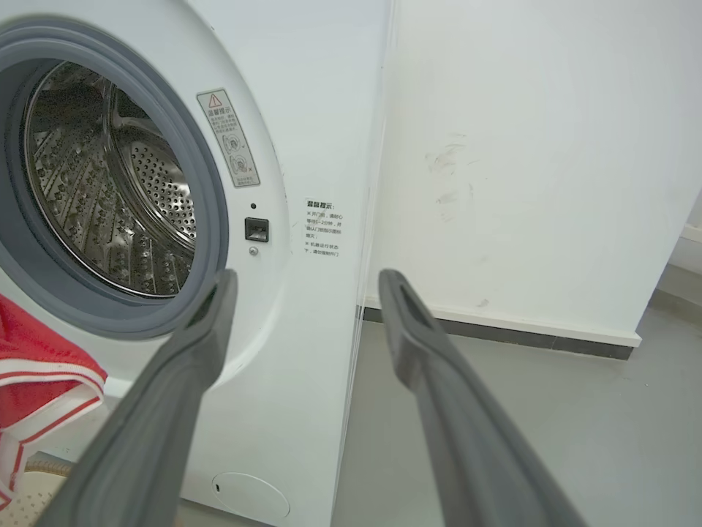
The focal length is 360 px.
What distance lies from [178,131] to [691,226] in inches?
63.21

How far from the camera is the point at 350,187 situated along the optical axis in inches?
11.09

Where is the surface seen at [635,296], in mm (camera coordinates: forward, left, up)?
(933, -676, -77)

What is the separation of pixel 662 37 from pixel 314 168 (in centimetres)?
82.2

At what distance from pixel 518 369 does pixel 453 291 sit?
240mm

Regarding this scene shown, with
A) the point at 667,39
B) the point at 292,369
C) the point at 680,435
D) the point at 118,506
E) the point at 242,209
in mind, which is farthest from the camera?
the point at 680,435

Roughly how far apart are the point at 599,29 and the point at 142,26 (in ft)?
2.69

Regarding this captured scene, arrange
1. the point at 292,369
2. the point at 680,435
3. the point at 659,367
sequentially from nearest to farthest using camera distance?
the point at 292,369 → the point at 680,435 → the point at 659,367

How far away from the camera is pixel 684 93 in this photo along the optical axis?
0.74 metres

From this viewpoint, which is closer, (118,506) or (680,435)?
(118,506)

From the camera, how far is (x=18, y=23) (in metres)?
0.27

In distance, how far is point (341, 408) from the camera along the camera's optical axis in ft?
1.26

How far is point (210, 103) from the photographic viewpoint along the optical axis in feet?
0.93

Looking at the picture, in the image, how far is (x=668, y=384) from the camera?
3.086 ft

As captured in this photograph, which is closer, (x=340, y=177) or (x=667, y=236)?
(x=340, y=177)

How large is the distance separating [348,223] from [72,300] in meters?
0.38

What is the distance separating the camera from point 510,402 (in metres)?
0.83

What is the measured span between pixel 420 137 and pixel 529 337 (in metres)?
0.59

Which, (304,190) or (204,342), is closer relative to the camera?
(204,342)

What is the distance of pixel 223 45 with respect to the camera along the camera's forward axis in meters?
0.25

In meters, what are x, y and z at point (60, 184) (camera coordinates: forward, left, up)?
(0.581, 0.526, 0.145)

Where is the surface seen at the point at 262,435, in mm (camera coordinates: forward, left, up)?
(424, 107, -208)

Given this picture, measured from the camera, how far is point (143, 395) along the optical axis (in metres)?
0.07
